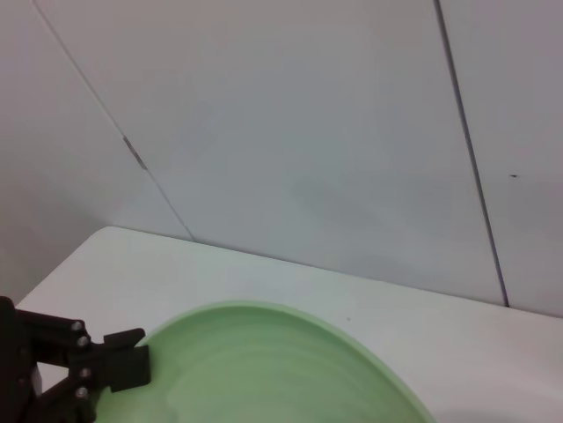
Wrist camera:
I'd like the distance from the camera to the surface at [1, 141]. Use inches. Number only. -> 32.1
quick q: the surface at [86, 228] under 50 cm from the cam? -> no
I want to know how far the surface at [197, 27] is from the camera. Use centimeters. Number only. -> 40.7
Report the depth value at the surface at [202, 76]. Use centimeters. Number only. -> 44.4
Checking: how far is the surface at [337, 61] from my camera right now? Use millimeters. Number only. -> 355
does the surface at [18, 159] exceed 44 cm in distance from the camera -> yes
